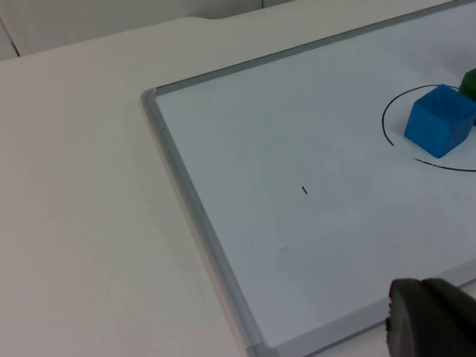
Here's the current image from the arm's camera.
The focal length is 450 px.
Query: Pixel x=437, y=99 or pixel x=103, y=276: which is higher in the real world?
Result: Pixel x=437, y=99 is higher.
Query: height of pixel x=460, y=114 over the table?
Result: It's 5.3cm up.
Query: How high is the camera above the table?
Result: The camera is at 38.2cm.
